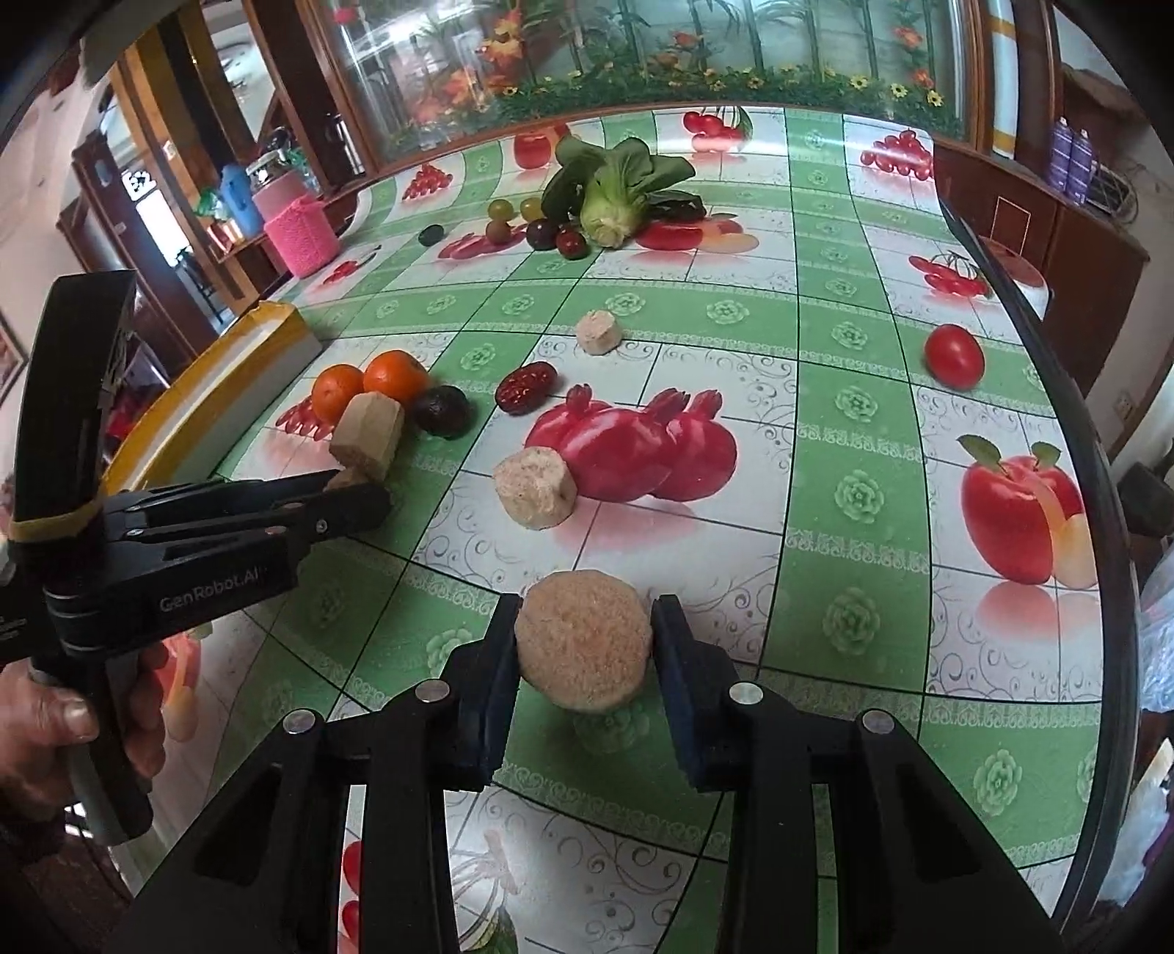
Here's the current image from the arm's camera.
> For someone standing opposite the camera and facing it, is the round tan chunk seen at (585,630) to their left or right of the orange seen at (340,382)?
left
> Suppose the picture is spun 180°: on which side of the red tomato seen at (955,359) does the orange seen at (340,382) land, right or left?
right
> Once the picture is rotated 180 degrees, which would have the larger top-origin y pixel value, the orange seen at (340,382) or the round tan chunk?
the orange
> Adding atmospheric haze in post, where far objects fade toward gray, which of the round tan chunk or the red tomato seen at (955,359) would keep more of its original color?
the round tan chunk
